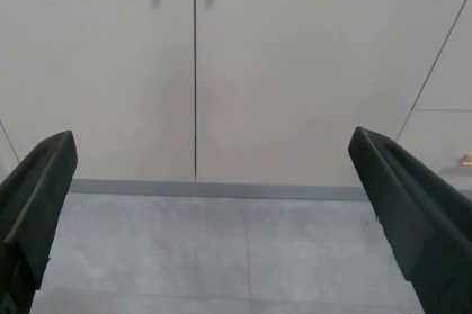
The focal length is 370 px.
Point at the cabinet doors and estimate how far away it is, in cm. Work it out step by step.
Pixel: (302, 64)
Opposite edges: (197, 68), (429, 68)
Span in pixels = 429 - 197 = 232 px
Real span ≈ 40.3 cm
Depth = focal length * real span / span in pixels = 370 * 40.3 / 232 = 64.3 cm
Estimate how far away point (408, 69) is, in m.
0.627
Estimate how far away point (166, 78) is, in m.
0.661
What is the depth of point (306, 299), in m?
0.759
